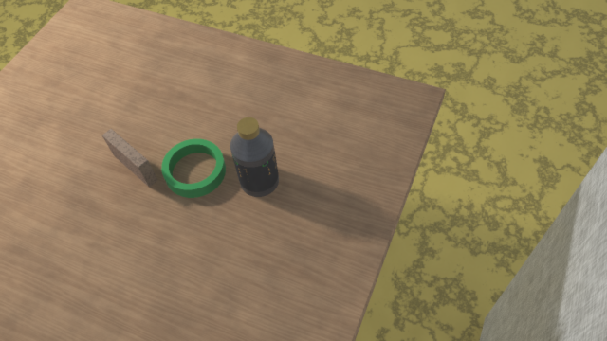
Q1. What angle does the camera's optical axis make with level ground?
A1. 56°

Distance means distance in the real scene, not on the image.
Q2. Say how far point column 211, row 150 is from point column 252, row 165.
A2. 5.0 inches

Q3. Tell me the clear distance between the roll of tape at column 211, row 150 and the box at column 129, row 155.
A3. 0.5 inches

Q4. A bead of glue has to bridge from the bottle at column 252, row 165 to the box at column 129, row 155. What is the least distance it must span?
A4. 5.2 inches

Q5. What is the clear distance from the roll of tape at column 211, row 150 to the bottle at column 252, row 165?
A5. 1.0 inches

